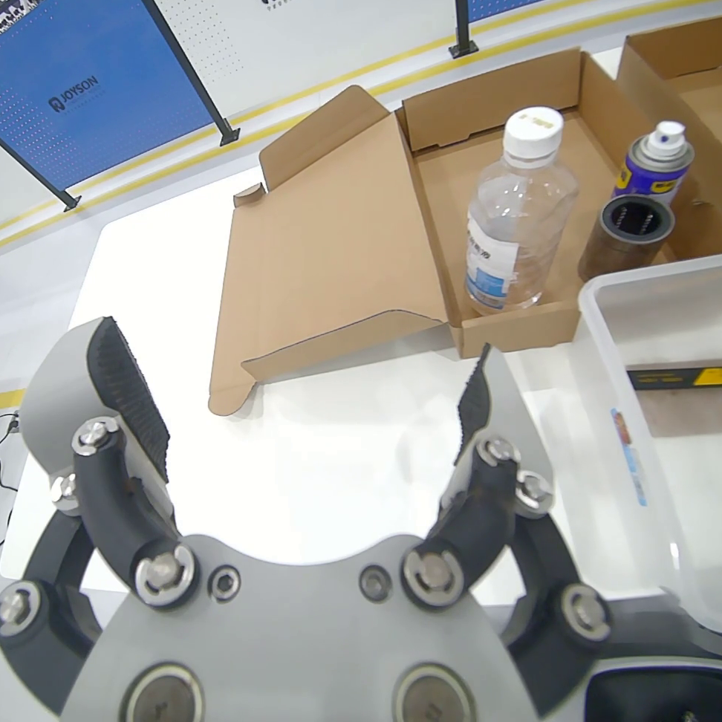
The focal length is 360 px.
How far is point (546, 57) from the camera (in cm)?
37.6
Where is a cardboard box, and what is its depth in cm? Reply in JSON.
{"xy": [352, 249], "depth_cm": 38.1}
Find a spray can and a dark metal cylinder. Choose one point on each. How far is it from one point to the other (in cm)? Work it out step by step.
Spray can: at (659, 159), depth: about 24.8 cm
Dark metal cylinder: at (632, 227), depth: about 27.2 cm
Difference in the image plane: about 4.6 cm
Depth difference = 27.2 - 24.8 = 2.4 cm
Straight-line distance = sqrt(difference in the image plane^2 + depth difference^2) = sqrt(4.6^2 + 2.4^2) = 5.2 cm
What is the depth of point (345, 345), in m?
0.303
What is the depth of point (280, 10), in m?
1.790
